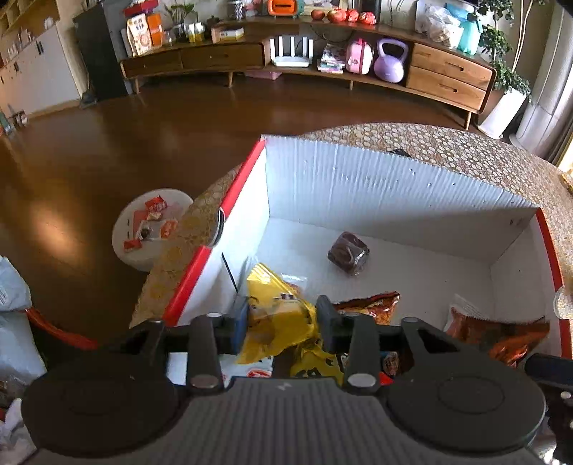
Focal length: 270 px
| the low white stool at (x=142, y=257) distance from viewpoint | 0.63 m. |
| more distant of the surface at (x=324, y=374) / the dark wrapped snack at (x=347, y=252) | The dark wrapped snack at (x=347, y=252). |
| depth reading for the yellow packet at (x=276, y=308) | 0.14 m. |
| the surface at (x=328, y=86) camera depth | 1.52 m. |
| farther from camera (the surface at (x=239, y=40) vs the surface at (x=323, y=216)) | The surface at (x=239, y=40). |
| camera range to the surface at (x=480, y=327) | 0.16 m. |
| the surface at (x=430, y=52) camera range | 1.00 m. |
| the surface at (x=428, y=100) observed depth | 1.44 m. |
